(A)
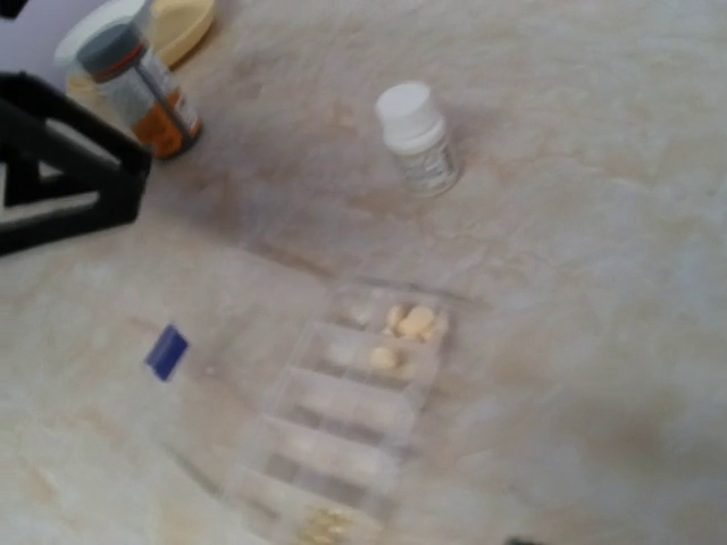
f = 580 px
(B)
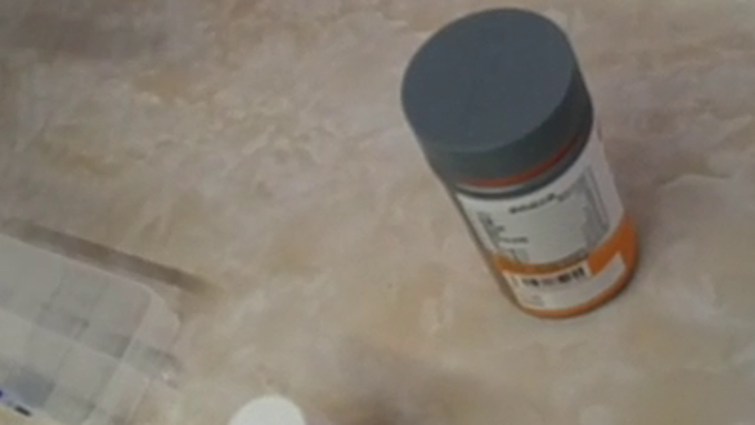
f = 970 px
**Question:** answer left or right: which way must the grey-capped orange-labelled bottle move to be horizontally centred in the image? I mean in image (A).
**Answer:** right

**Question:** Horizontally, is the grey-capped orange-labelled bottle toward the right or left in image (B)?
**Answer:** right

